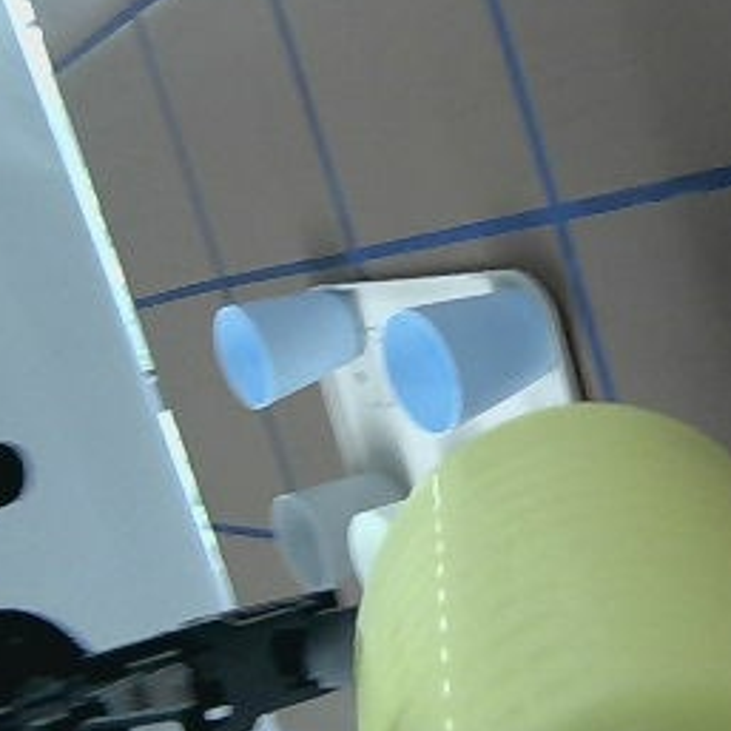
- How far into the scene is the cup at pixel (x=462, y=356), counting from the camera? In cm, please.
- 73.8 centimetres
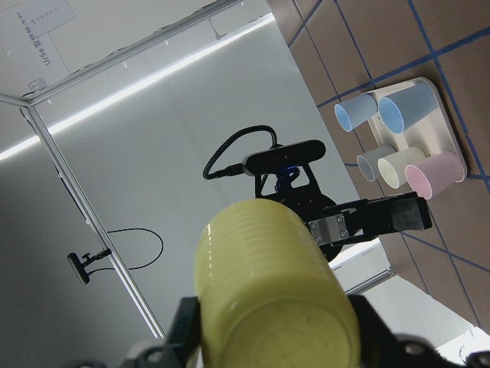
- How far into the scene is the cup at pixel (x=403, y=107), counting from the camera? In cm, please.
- 63.8 centimetres
